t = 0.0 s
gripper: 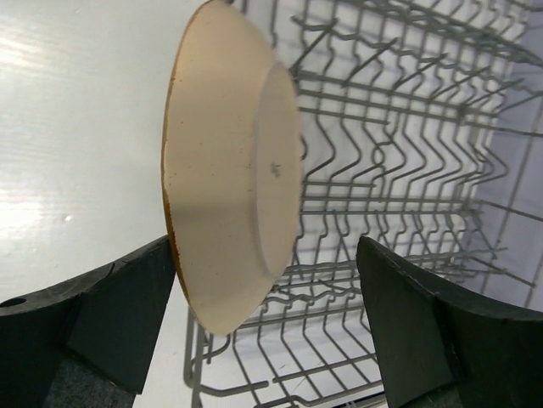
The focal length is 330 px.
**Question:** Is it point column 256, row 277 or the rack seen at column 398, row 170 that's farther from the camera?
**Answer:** rack seen at column 398, row 170

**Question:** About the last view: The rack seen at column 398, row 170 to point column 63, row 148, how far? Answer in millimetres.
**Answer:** 330

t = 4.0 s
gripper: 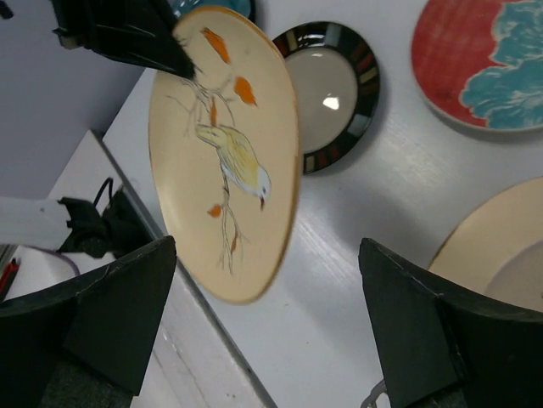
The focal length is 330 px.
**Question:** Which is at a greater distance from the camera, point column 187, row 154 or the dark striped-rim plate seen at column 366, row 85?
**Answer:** dark striped-rim plate seen at column 366, row 85

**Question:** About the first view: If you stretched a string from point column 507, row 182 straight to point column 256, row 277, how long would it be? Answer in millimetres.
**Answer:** 435

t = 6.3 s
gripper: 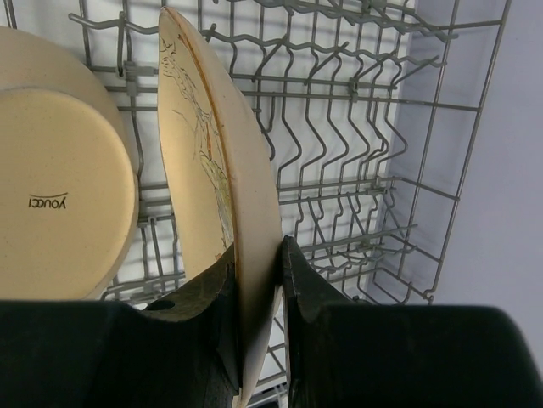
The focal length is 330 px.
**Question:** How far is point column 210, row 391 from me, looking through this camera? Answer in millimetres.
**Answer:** 70

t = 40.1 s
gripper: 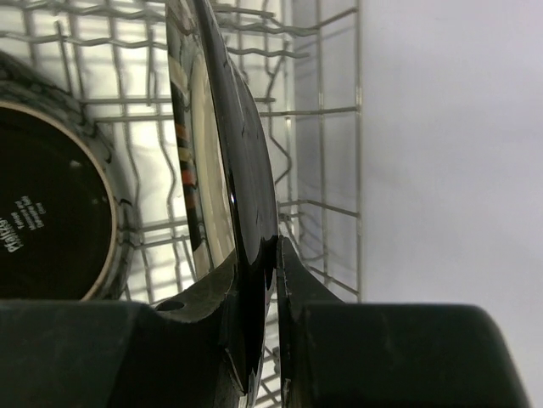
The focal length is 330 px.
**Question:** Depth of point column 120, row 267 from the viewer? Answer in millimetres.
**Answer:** 263

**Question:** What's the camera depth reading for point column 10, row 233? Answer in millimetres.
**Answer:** 184

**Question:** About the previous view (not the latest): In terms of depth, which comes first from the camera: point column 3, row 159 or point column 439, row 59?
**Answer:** point column 3, row 159

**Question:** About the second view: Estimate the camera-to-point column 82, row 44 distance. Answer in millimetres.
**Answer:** 260

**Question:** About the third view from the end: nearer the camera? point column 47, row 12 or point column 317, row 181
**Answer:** point column 317, row 181

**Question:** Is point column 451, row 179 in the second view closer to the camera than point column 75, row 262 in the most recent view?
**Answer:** nope

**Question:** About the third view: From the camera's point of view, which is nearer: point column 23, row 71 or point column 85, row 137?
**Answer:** point column 23, row 71

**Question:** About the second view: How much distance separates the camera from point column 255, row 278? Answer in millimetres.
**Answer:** 213

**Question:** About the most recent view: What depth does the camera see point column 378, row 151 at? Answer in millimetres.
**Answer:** 311

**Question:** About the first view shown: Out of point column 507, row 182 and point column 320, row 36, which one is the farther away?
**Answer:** point column 507, row 182

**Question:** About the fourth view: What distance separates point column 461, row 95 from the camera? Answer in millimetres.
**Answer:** 245

